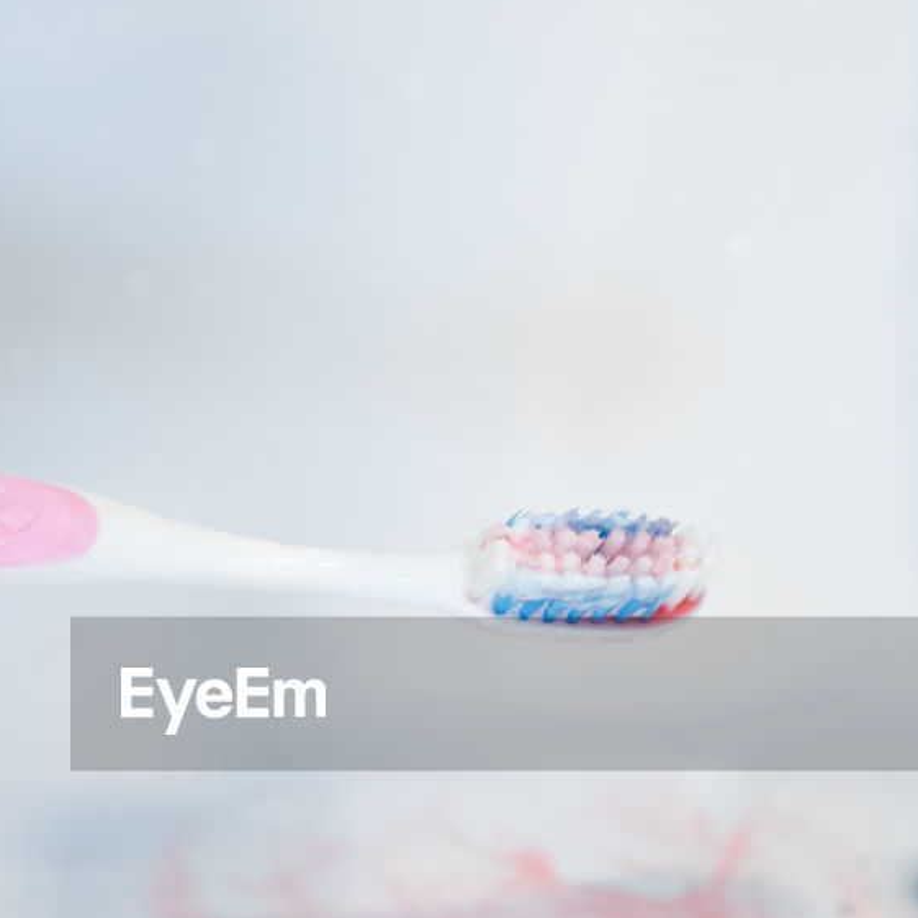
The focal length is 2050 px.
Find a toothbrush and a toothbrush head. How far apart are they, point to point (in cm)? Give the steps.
Toothbrush: pixel (203, 555), depth ≈ 23.9 cm
Toothbrush head: pixel (591, 568), depth ≈ 24.6 cm
Gap across the image ≈ 4.6 cm
Depth gap = 24.6 - 23.9 = 0.7 cm
Distance = sqrt(gap across the image^2 + depth gap^2) = sqrt(4.6^2 + 0.7^2) = 4.7 cm
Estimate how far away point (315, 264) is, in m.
0.33
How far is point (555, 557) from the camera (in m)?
0.25
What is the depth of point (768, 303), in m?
0.33
